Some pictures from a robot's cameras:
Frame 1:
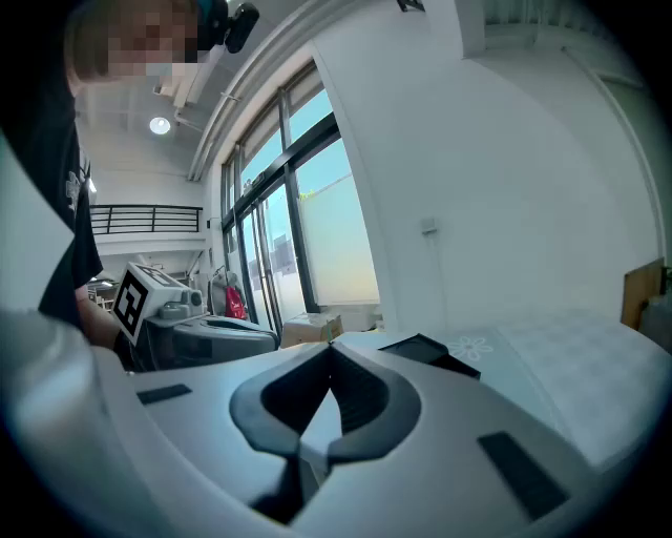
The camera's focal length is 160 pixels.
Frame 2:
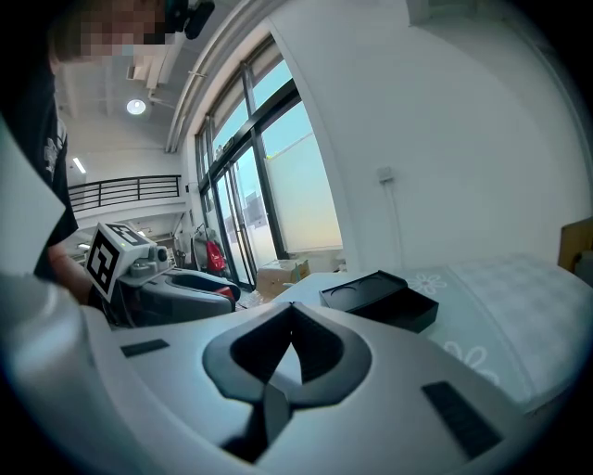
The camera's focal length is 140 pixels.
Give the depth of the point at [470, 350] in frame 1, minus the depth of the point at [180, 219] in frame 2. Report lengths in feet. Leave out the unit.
-11.9
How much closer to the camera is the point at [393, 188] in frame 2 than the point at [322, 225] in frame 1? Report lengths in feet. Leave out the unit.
3.0
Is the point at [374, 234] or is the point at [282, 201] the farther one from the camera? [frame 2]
point at [282, 201]
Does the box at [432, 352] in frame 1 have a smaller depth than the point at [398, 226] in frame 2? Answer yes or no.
Yes
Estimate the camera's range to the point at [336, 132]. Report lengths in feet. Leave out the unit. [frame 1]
4.6
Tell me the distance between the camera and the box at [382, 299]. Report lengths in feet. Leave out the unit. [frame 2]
1.0
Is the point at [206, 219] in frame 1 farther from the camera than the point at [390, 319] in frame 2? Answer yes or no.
Yes
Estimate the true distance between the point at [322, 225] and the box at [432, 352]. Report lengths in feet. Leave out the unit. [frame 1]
4.8
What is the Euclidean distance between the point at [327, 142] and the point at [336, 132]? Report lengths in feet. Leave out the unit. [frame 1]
0.5
